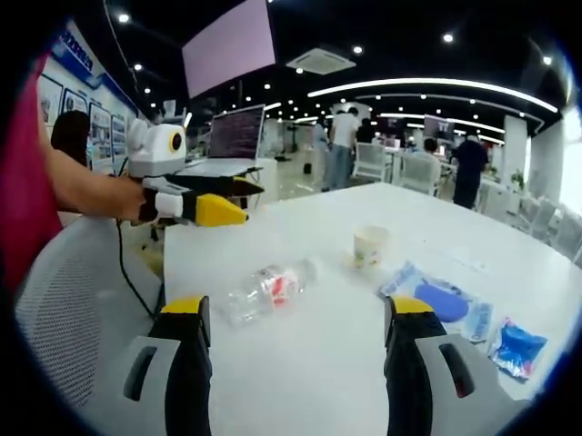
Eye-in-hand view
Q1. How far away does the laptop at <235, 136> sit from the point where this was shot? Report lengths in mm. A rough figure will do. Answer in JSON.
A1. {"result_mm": 739}

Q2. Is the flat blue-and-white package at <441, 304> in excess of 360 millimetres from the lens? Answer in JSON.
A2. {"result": false}

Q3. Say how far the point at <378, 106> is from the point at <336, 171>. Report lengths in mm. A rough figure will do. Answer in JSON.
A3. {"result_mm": 3453}

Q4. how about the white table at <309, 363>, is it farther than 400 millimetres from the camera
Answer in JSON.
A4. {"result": false}

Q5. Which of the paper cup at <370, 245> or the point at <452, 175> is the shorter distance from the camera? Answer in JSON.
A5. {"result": "paper cup at <370, 245>"}

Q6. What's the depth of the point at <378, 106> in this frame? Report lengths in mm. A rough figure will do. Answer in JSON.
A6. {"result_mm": 4803}

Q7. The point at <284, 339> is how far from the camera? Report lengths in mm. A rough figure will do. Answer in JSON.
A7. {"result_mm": 216}

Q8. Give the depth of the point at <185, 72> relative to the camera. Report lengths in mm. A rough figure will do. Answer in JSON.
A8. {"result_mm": 671}

